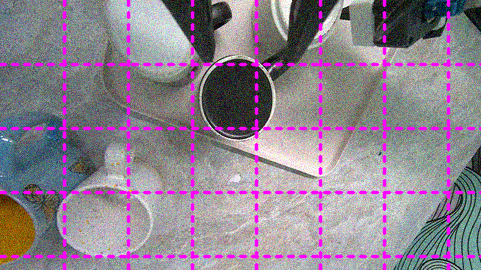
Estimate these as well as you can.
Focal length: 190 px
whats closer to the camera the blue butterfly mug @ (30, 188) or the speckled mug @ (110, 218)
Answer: The blue butterfly mug
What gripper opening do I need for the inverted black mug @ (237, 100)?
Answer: About 0.08 m
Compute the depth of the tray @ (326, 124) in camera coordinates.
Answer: About 0.34 m
